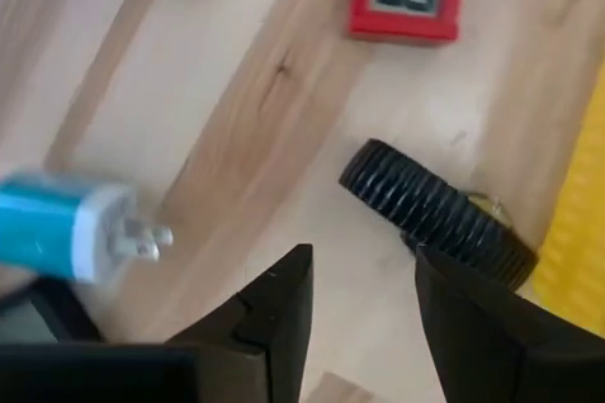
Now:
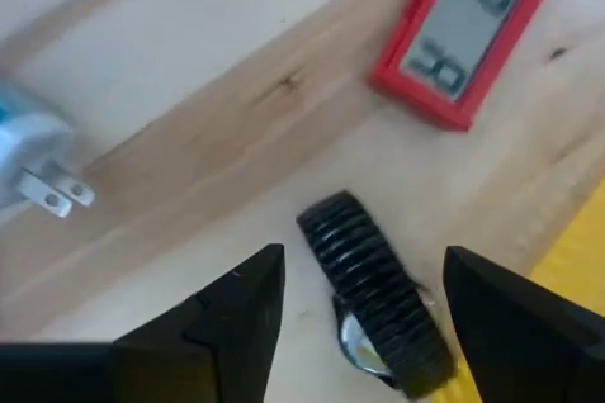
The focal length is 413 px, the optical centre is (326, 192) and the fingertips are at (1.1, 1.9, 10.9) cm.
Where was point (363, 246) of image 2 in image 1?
[403, 177]
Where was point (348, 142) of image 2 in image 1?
[356, 96]
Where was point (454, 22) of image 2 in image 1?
out of view
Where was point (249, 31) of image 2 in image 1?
[233, 40]
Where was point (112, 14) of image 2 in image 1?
[123, 78]
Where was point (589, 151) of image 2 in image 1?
[591, 0]
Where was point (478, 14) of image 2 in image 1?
out of view
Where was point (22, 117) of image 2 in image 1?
[92, 195]
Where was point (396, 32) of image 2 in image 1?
out of view
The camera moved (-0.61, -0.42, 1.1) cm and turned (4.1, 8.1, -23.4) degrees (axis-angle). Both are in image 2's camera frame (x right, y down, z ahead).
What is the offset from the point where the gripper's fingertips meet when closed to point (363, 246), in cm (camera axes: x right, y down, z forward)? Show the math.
Match in image 1: (403, 177)
Lens distortion: small
Corrected for the turn = (403, 177) rotated by (-4.1, -8.1, 23.4) degrees = (339, 226)
Shift in x = 339 − 363 = -24 px
Pixels from centre = 339 − 326 = 13 px
Depth = (focal length × move right − pixels from centre × move ahead) ÷ shift = (413 × (-0.61) − 13 × 1.1) ÷ (-24) = (-251.93 − 14.3) ÷ (-24) = -266.23 ÷ (-24) = 11.1 cm
Right of the camera = (x − centre x) × depth ÷ focal length = (363 − 326) × 11.1 ÷ 413 = 1.0 cm
Down from the camera = (y − centre y) × depth ÷ focal length = (246 − 192) × 11.1 ÷ 413 = 1.5 cm
Offset = (right, down, depth) − fingertips = (1.0, 1.5, 11.1) − (1.1, 1.9, 10.9) = (-0.1, -0.4, 0.2) cm
Would closing now pinch that exact spot? yes
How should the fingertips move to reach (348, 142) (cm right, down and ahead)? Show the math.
Match in image 1: (356, 96)
Lens distortion: small
Corrected for the turn = (356, 96) rotated by (-4.1, -8.1, 23.4) degrees = (328, 134)
Shift in x = 328 − 348 = -20 px
Pixels from centre = 328 − 326 = 2 px
Depth = (focal length × move right − pixels from centre × move ahead) ÷ shift = (413 × (-0.61) − 2 × 1.1) ÷ (-20) = (-251.93 − 2.2) ÷ (-20) = -254.13 ÷ (-20) = 12.7 cm
Right of the camera = (x − centre x) × depth ÷ focal length = (348 − 326) × 12.7 ÷ 413 = 0.7 cm
Down from the camera = (y − centre y) × depth ÷ focal length = (142 − 192) × 12.7 ÷ 413 = -1.5 cm
Offset = (right, down, depth) − fingertips = (0.7, -1.5, 12.7) − (1.1, 1.9, 10.9) = (-0.4, -3.4, 1.8) cm
Would closing now pinch that exact spot? no
